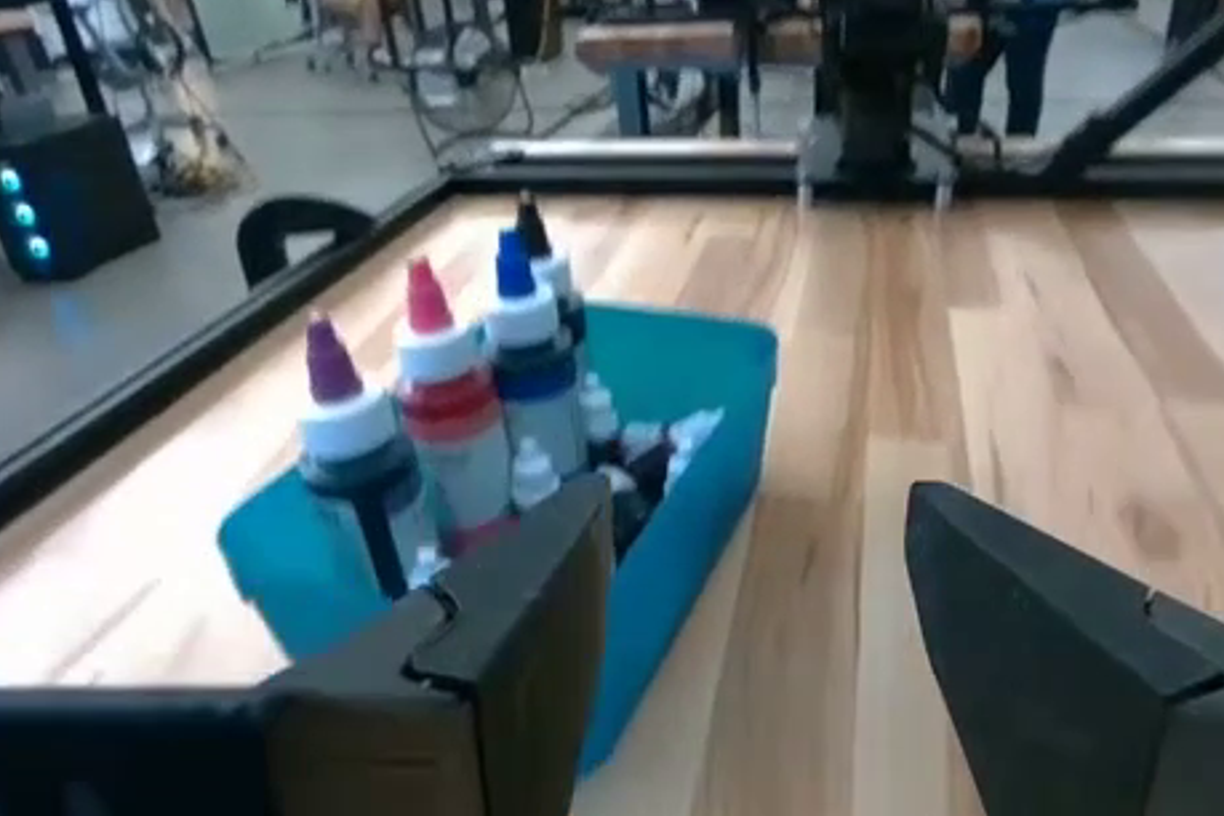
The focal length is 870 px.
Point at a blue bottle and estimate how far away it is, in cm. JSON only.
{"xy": [526, 337], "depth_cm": 30.8}
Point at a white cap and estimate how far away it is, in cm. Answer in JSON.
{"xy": [350, 428], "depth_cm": 24.8}
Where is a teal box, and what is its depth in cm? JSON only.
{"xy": [681, 364], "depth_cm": 36.6}
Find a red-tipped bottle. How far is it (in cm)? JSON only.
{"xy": [452, 404], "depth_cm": 29.2}
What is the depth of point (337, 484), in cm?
25.0
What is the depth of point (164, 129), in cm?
363.7
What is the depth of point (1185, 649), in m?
0.07
